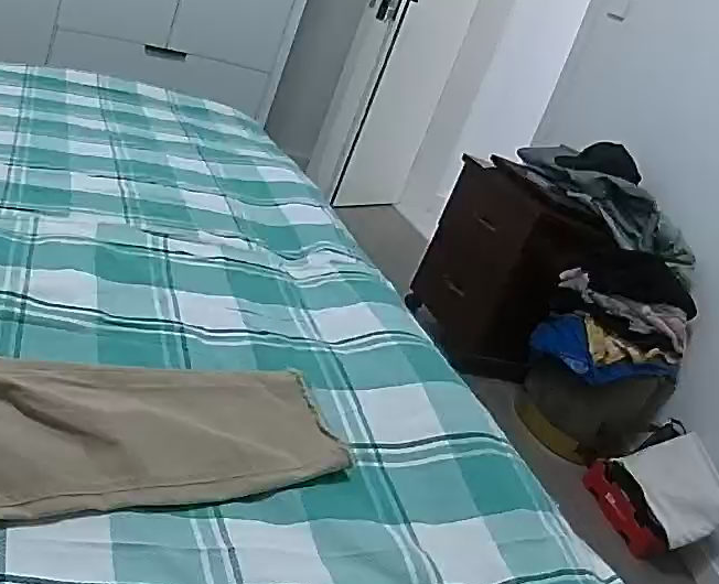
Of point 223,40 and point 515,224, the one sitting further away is point 223,40.
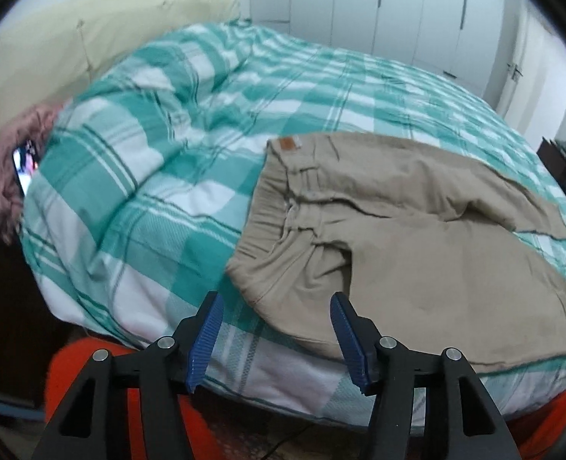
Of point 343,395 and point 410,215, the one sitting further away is point 410,215.
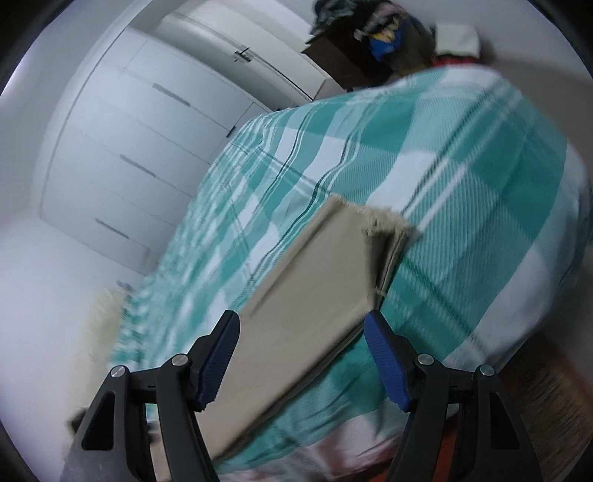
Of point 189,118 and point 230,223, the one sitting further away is point 189,118.
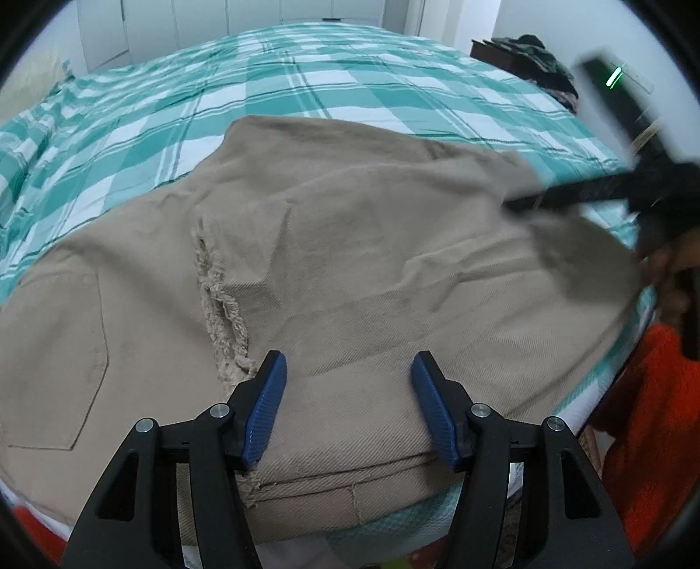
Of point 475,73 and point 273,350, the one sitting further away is point 475,73.
